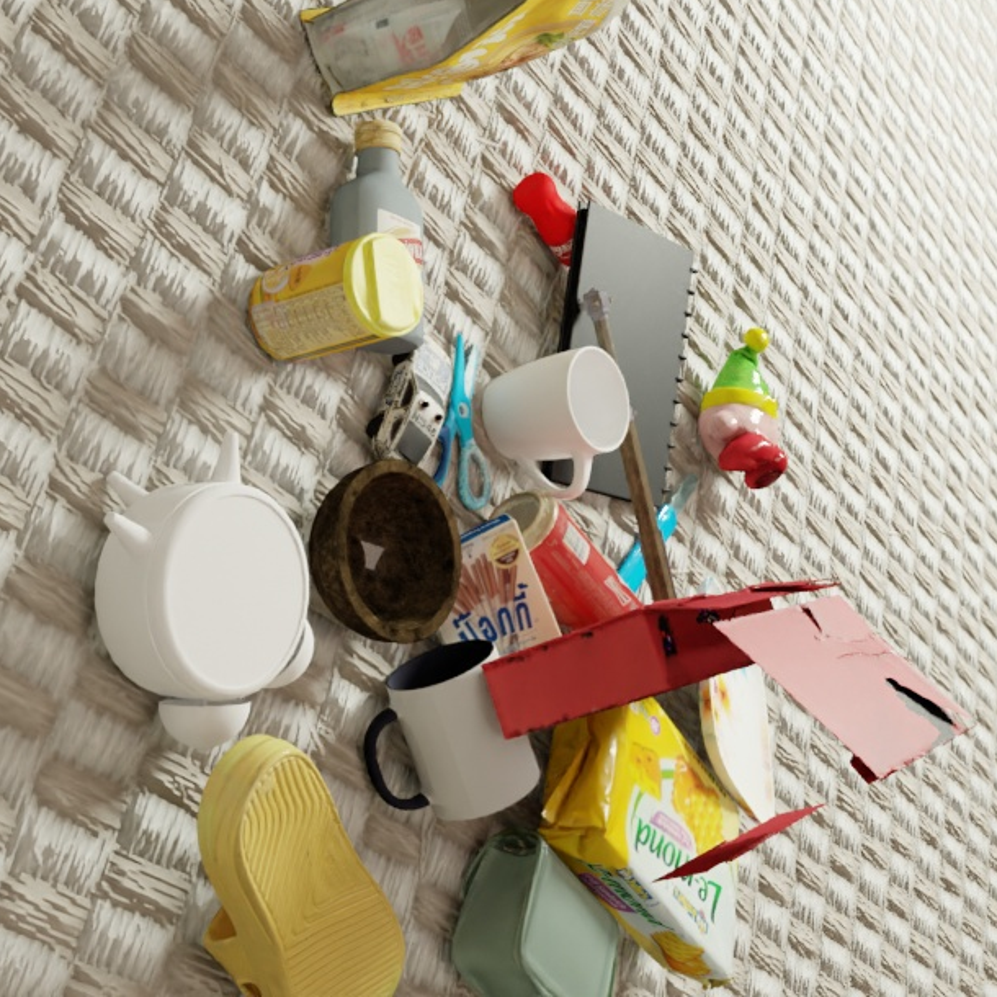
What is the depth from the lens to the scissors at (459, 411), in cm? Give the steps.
Opposite edges: (457, 330), (482, 511)
Actual size across the line of sight: about 13.7 cm
Size in the image = sqrt((482 - 457)^2 + (511 - 330)^2) = 183 px
Focal length: about 1500 px
Depth = focal length * actual size / size in the image = 1500 * 13.7 / 183 = 112.3 cm
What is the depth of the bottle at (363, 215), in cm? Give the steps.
Opposite edges: (377, 118), (377, 352)
Actual size across the line of sight: about 16.6 cm
Size in the image = 352 - 118 = 234 px
Depth = focal length * actual size / size in the image = 1500 * 16.6 / 234 = 106.4 cm
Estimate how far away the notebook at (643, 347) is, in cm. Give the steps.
Opposite edges: (634, 222), (601, 494)
Actual size across the line of sight: about 23.3 cm
Size in the image = sqrt((634 - 601)^2 + (494 - 222)^2) = 274 px
Depth = focal length * actual size / size in the image = 1500 * 23.3 / 274 = 127.6 cm
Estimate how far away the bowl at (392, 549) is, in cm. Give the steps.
Opposite edges: (383, 458), (383, 642)
Actual size across the line of sight: about 12.2 cm
Size in the image = 642 - 458 = 184 px
Depth = focal length * actual size / size in the image = 1500 * 12.2 / 184 = 99.5 cm
